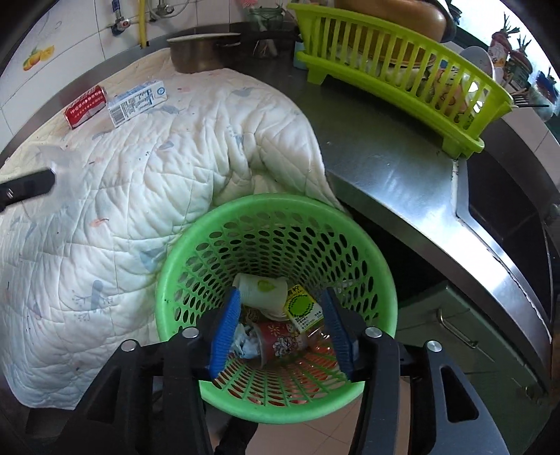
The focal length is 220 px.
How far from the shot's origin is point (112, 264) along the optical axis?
169mm

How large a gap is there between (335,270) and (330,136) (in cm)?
19.9

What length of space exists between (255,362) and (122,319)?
220 mm

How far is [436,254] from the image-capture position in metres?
0.193

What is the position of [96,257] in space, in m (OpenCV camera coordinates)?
(-0.180, 0.019, 0.154)

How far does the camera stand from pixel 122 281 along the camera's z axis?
18.8 cm

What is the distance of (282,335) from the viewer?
1.102 ft

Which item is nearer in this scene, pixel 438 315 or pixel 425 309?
pixel 438 315

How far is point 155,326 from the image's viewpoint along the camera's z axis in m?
0.274

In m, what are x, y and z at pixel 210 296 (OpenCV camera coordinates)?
(-0.113, 0.096, 0.333)

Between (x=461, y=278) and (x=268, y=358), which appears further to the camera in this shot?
(x=268, y=358)

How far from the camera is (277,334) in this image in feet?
1.091

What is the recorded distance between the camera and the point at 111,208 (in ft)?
0.572

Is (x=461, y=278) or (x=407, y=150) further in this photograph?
(x=407, y=150)

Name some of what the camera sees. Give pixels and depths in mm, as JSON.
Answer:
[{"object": "paper cup", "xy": [260, 288], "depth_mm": 359}, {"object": "green bin", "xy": [174, 252], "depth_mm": 229}, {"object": "red printed cup", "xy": [278, 341], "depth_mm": 326}, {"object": "yellow-green carton", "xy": [302, 308], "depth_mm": 340}]

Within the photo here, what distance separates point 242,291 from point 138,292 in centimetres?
17.5

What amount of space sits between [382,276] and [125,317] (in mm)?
324

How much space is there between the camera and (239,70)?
38.3cm
